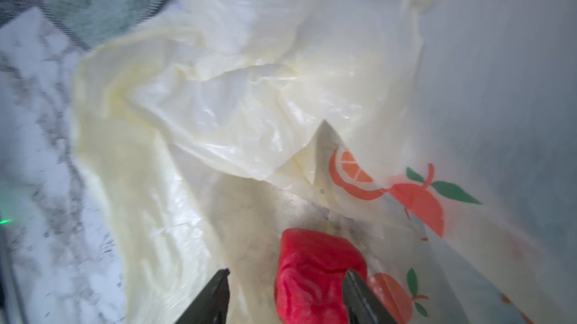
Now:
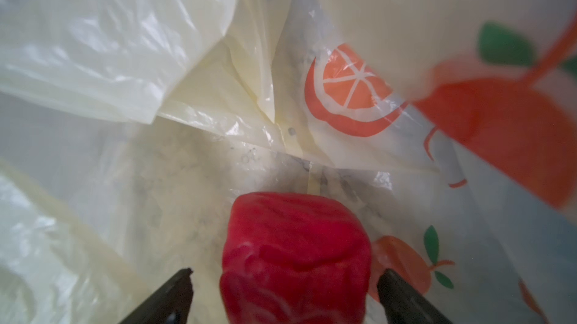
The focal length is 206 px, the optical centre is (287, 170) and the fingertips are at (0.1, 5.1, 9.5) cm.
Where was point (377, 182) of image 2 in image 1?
[374, 232]
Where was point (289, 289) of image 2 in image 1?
[321, 282]
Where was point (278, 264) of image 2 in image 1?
[315, 267]
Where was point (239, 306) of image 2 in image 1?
[290, 292]
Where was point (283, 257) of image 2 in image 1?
[318, 264]
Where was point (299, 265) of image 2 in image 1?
[326, 270]
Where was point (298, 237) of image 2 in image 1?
[327, 254]
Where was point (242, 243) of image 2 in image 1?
[294, 253]
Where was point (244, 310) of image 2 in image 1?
[293, 294]
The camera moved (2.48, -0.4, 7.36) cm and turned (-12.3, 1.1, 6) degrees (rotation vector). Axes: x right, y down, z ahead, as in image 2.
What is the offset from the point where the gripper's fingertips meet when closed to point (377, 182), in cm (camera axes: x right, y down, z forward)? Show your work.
In image 1: (374, 232)
Lens distortion: small
Corrected for the turn = (374, 232) rotated by (12.3, -1.1, -6) degrees = (370, 177)
Parallax in x = 370 - 377 = -7 px, too small to triangulate
Estimated depth ≈ 13.6 cm
Right of the camera = (x - centre x) * depth / focal length = (377 - 287) * 13.6 / 206 = 5.9 cm
Down from the camera = (y - centre y) * depth / focal length = (182 - 170) * 13.6 / 206 = 0.8 cm
Offset = (right, down, depth) - fingertips = (5.9, 0.8, 13.6) - (0.1, 5.1, 9.5) = (5.8, -4.3, 4.1) cm
Between the fingers? no
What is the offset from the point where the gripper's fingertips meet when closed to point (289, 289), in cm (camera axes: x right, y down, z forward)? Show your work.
In image 1: (321, 282)
Lens distortion: small
Corrected for the turn = (321, 282) rotated by (12.3, -1.1, -6) degrees = (323, 226)
Parallax in y = 226 - 289 = -63 px
Pixels from centre = 226 - 170 = 56 px
Depth = (focal length * move down - pixels from centre * move ahead) / parallax = (206 * (-0.4) - 56 * 7.36) / (-63) = (-82.4 - 412.16) / (-63) = -494.56 / (-63) = 7.9 cm
Right of the camera ≈ 0.1 cm
Down from the camera ≈ 4.2 cm
Offset = (right, down, depth) - fingertips = (0.1, 4.2, 7.9) - (0.1, 5.1, 9.5) = (0.0, -0.9, -1.6) cm
Between the fingers? maybe
